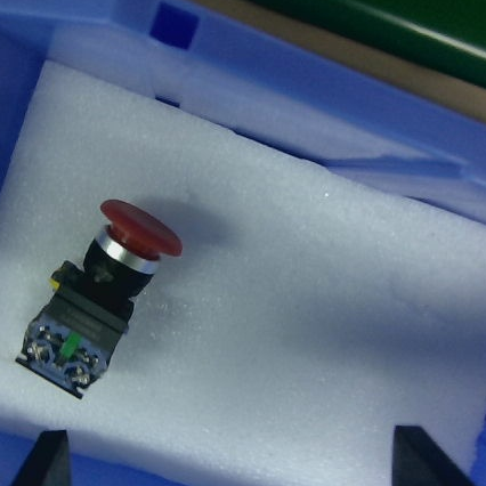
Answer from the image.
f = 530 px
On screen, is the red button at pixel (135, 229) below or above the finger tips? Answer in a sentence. In the image, the red button at pixel (135, 229) is above the finger tips.
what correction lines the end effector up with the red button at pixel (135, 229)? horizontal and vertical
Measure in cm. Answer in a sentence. Aiming the tool tip at the red button at pixel (135, 229) without moving forward requires 3.2 cm to the left and 6.1 cm up.
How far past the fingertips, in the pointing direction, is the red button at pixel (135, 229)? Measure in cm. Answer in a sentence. The approach depth from the fingertips to the red button at pixel (135, 229) is about 5.2 cm.
